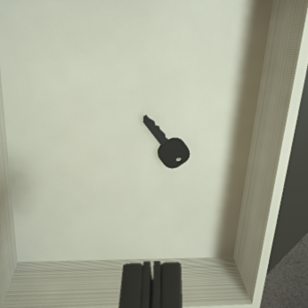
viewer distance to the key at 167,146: 0.283 meters.
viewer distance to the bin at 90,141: 0.280 meters.
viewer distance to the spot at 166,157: 0.286 meters.
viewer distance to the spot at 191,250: 0.326 meters.
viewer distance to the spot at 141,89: 0.268 meters.
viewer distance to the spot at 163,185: 0.299 meters.
